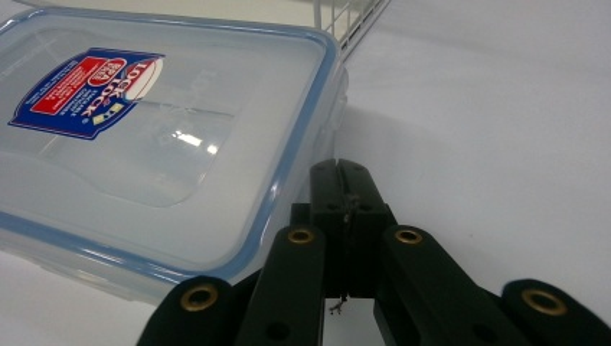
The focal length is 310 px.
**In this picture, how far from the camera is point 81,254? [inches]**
3.7

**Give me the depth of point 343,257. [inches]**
3.2

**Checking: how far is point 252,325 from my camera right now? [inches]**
2.0

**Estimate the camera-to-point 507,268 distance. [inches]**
5.5

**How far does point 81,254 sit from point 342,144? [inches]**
5.5

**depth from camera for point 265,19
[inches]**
10.3

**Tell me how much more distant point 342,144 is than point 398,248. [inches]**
4.8

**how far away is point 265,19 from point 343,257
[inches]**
9.5

